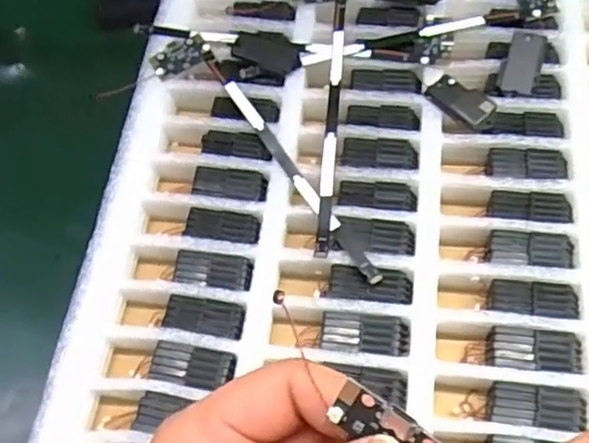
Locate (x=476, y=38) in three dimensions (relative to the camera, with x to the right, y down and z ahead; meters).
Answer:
(0.106, -0.107, 0.365)

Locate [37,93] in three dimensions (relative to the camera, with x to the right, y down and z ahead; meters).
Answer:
(-0.204, -0.101, 0.493)

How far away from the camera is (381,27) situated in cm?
37.4

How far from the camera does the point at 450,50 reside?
359 millimetres

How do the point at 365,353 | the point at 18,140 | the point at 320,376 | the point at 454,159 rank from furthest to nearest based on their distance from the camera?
the point at 18,140 > the point at 454,159 > the point at 365,353 > the point at 320,376

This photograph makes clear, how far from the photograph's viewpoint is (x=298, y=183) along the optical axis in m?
0.33

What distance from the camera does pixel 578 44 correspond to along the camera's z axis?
35.4 cm

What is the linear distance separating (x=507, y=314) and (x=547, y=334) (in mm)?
19

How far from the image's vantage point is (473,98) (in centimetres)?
34.2

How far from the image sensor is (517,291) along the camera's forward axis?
0.30 m

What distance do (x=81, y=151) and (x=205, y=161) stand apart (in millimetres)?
188

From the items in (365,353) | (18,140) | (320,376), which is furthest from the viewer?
(18,140)

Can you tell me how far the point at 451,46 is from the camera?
35.9 cm

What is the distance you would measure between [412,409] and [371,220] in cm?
9.5

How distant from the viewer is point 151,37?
0.38 m

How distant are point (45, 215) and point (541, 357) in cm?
35.3

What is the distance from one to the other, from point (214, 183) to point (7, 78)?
253mm

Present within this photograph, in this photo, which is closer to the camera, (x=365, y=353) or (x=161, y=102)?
(x=365, y=353)

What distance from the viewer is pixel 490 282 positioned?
0.31 metres

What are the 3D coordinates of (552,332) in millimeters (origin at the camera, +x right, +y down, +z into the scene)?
(118, 51, 285)

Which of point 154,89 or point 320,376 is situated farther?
point 154,89

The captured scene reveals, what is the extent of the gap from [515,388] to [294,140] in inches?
6.67

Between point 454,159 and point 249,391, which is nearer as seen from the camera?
point 249,391
